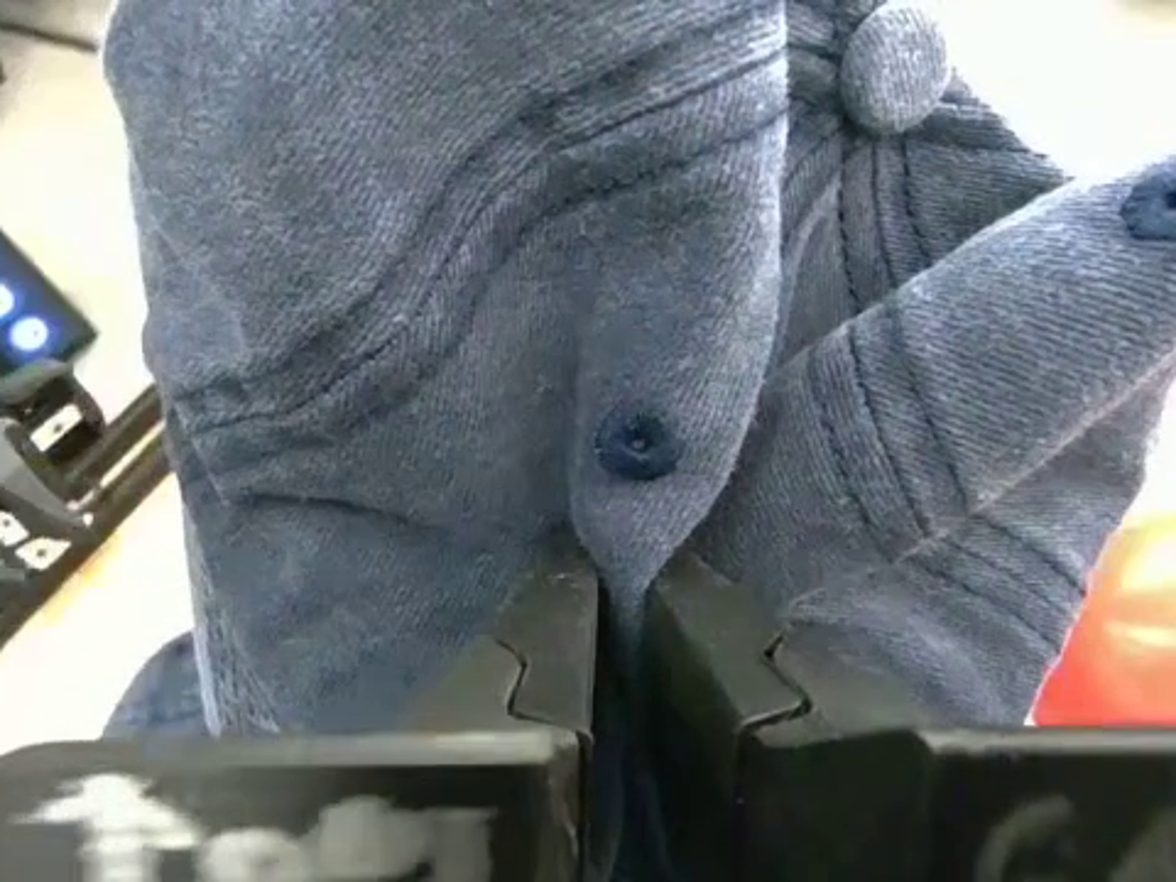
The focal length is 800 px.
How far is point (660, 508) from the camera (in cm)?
9.7
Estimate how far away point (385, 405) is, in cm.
11.2
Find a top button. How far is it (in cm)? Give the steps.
Pixel: (893, 57)
Edge pixels: (851, 40), (939, 99)
Span in the image = sqrt((939 - 851)^2 + (99 - 40)^2) = 106 px
Physical span ≈ 1.6 cm
Depth = focal length * physical span / span in the image = 800 * 1.6 / 106 = 12.1 cm
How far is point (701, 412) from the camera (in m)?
0.097
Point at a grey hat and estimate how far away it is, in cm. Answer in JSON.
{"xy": [628, 268], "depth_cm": 10.4}
